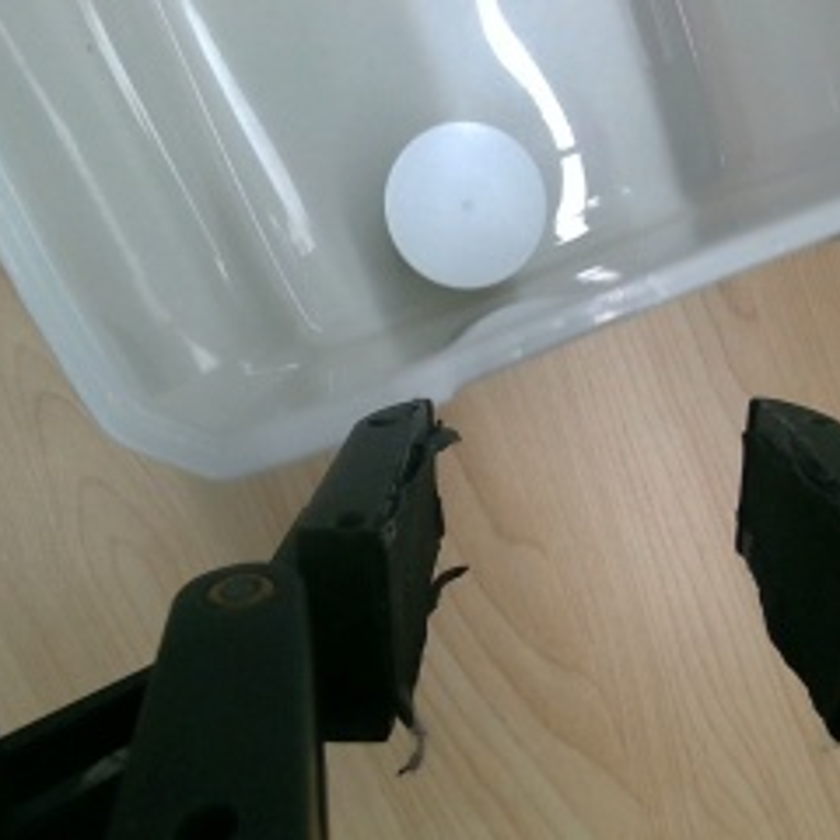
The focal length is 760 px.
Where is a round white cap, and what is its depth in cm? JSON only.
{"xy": [467, 194], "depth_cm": 18.8}
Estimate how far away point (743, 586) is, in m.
0.275
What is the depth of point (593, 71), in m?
0.238
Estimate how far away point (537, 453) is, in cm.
25.7
